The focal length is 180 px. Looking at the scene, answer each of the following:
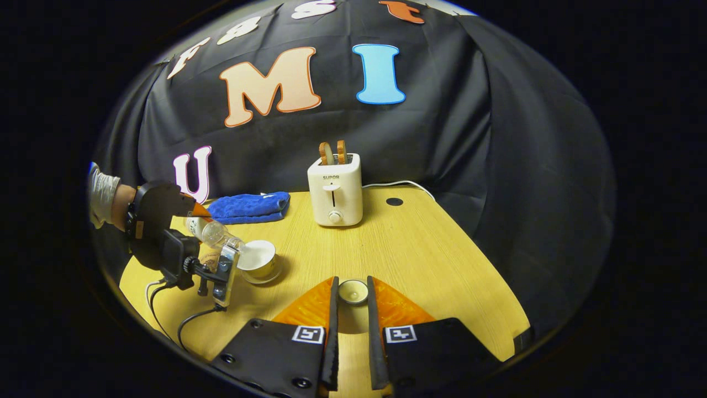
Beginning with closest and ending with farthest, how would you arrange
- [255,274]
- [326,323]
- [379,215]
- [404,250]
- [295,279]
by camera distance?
1. [326,323]
2. [255,274]
3. [295,279]
4. [404,250]
5. [379,215]

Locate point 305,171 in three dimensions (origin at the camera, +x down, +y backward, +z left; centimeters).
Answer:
(-14.4, -64.5, 18.5)

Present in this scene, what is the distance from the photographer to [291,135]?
567mm

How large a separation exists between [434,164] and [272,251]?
592 millimetres

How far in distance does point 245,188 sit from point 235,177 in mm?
76

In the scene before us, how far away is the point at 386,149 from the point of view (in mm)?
575

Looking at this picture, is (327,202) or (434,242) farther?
(327,202)

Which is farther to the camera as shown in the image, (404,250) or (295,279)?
(404,250)

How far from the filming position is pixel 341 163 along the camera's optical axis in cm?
45.8

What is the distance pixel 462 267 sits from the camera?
0.273m

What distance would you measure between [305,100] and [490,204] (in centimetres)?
82.1

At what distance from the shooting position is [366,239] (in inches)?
15.69

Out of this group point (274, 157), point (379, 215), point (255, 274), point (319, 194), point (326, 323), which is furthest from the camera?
point (274, 157)

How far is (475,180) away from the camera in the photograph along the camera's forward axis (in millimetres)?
577

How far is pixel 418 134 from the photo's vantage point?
1.743 ft

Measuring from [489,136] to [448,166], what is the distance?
0.242 m

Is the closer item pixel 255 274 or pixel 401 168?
pixel 255 274

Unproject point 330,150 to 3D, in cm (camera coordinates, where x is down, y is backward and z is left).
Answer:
(-17.7, -48.9, 6.9)

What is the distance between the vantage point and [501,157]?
0.463 m

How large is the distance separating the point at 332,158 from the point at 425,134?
33.3 cm

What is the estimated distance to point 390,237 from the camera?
0.394 m

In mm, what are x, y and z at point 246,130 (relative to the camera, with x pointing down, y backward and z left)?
(-321, -534, 411)

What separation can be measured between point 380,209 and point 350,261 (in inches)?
9.51
